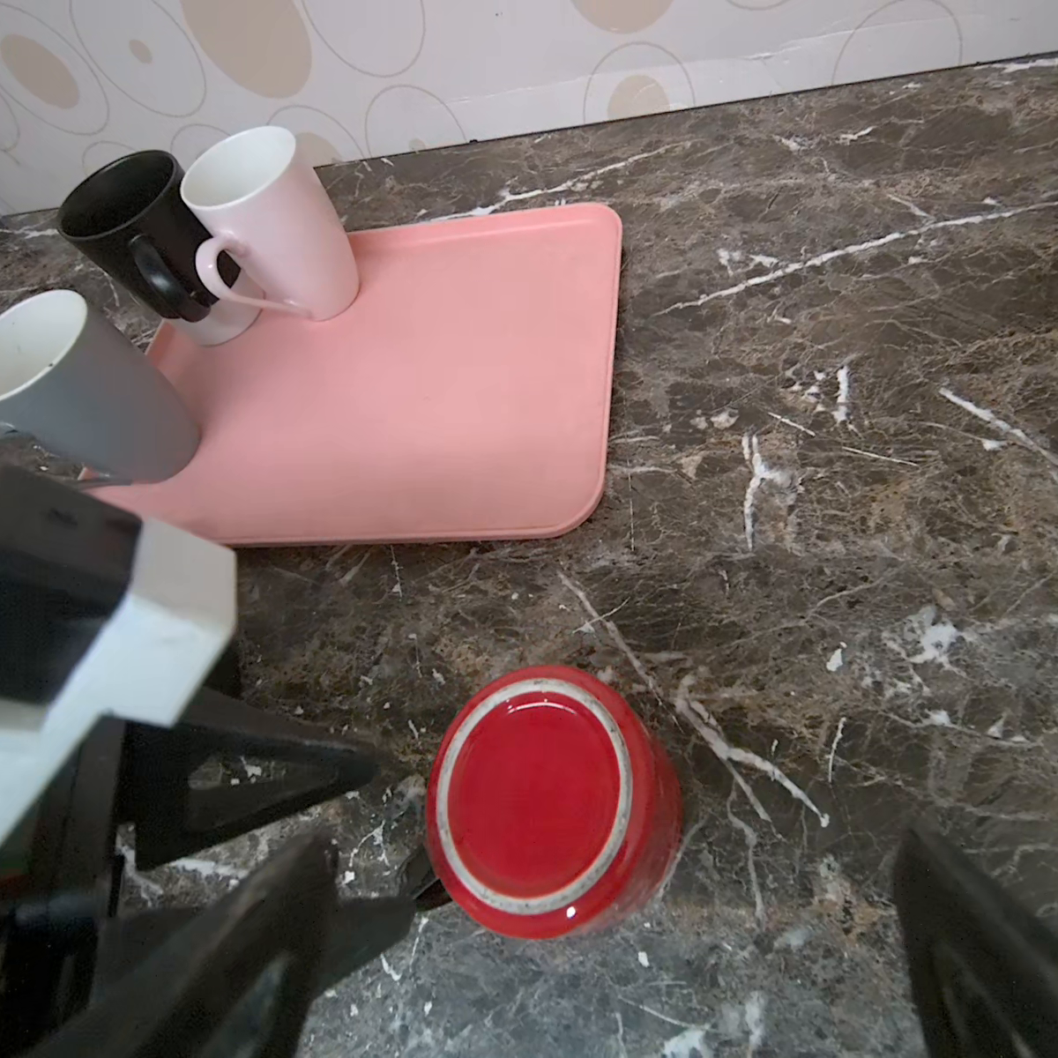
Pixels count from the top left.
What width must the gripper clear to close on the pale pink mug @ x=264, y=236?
0.094 m
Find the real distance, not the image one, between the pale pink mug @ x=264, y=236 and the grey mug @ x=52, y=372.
0.142 m
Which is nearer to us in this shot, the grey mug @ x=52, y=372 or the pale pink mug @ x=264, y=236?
The grey mug
